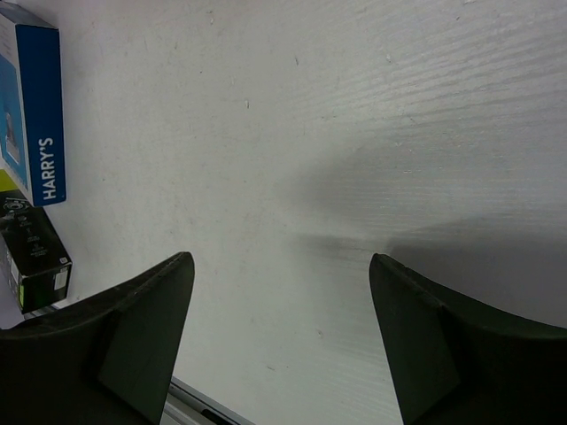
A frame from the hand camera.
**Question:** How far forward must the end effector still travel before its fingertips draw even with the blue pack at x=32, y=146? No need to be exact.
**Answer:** 8 in

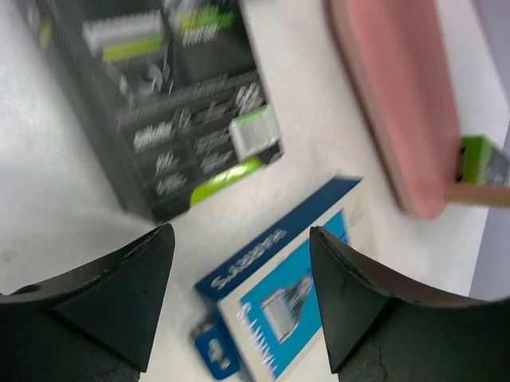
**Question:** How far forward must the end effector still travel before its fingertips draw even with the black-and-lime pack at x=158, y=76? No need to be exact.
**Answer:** 2 in

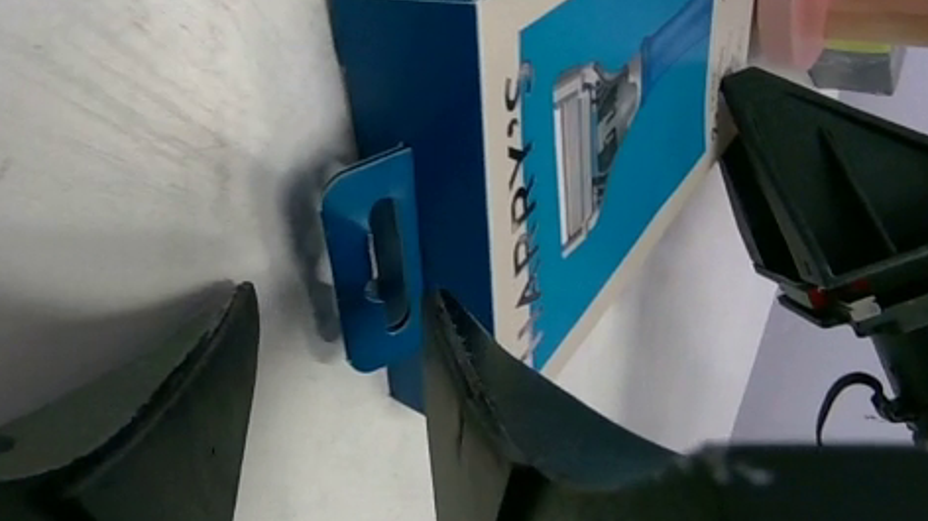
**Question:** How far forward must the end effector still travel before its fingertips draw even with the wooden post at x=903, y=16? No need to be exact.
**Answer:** 10 in

